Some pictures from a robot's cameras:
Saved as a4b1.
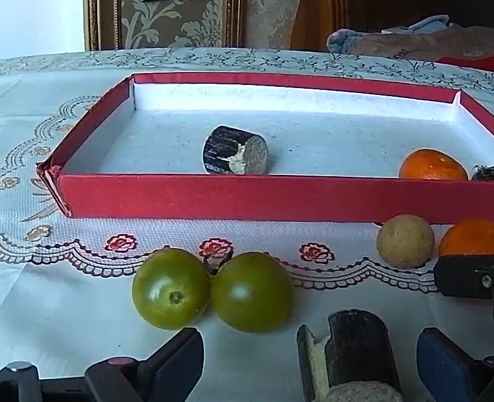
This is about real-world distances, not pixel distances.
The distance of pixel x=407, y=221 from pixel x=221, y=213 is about 4.0 inches.
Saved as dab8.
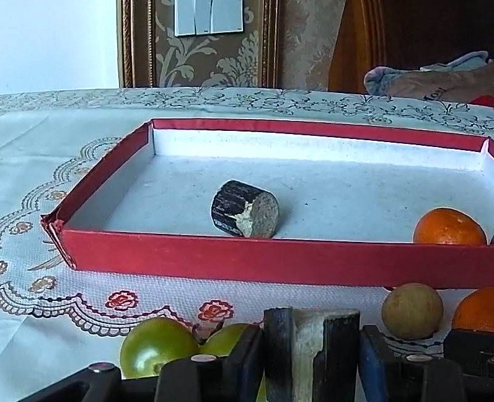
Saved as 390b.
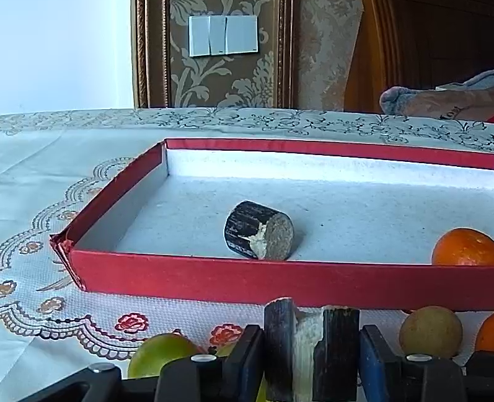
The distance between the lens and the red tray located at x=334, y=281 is 9.0 inches.
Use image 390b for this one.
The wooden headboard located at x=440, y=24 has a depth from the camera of 53.0 inches.
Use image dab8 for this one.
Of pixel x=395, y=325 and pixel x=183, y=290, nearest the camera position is pixel x=395, y=325.
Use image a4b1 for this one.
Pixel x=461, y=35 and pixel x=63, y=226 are 62.4 inches apart.
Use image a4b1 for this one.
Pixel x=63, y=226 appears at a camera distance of 10.2 inches.
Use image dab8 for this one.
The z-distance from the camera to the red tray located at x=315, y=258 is 9.4 inches.
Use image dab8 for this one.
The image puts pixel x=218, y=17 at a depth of 39.5 inches.
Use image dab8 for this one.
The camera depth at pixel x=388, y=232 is 11.9 inches.
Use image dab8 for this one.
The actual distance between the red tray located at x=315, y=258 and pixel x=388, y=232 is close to 3.4 inches.
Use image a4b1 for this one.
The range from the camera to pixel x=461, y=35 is 57.0 inches.
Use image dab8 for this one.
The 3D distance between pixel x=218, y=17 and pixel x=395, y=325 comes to 36.9 inches.
